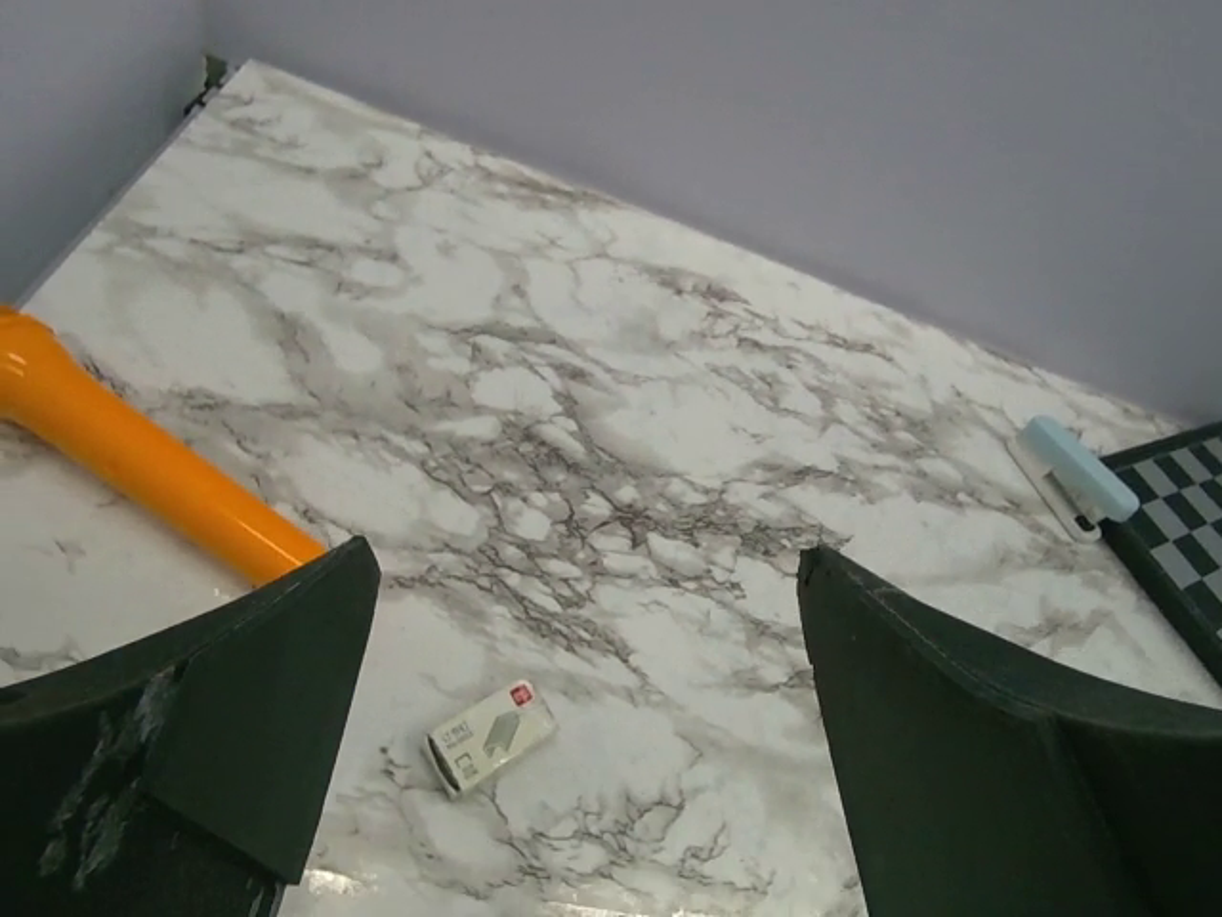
How long is the small white printed staple box please in m? Just the number. 0.057
Let's figure out how wide the small white printed staple box is. Use m. Just the number. 0.030
